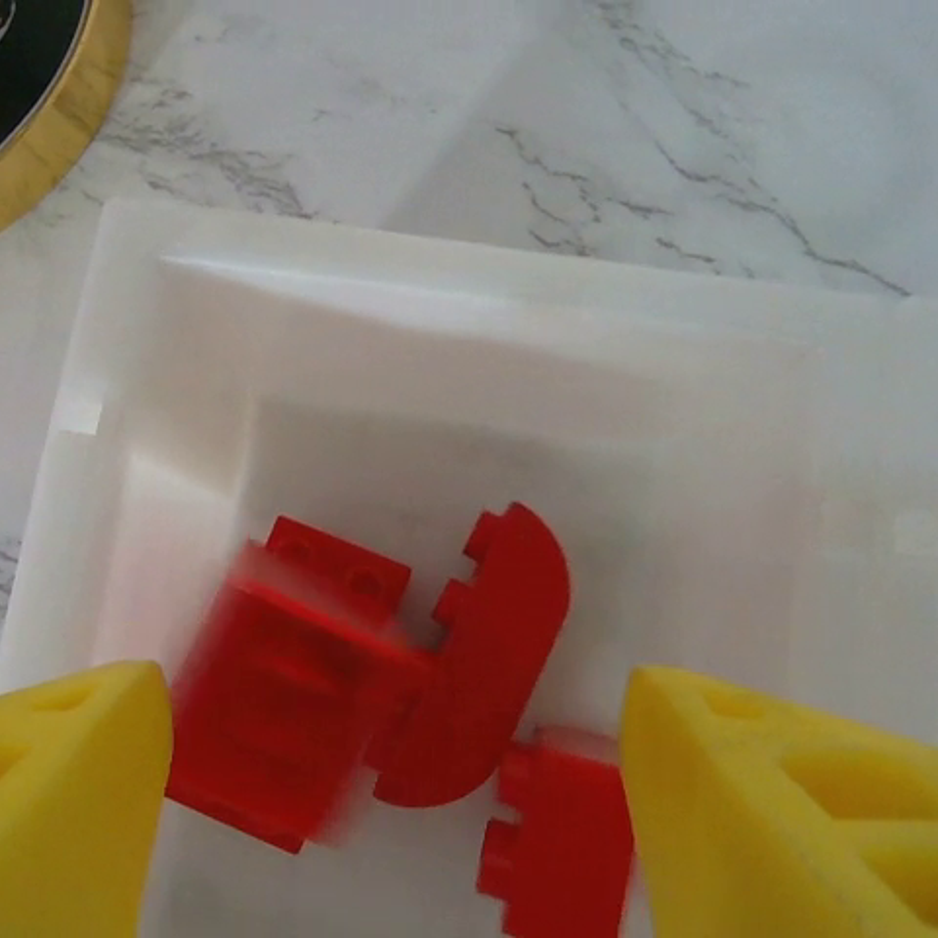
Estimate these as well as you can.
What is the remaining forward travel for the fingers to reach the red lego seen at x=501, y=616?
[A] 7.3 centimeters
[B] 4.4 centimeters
B

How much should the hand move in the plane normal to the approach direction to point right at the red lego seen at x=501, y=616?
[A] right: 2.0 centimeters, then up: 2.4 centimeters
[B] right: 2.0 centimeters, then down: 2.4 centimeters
B

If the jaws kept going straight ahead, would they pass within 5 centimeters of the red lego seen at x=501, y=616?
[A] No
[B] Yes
B

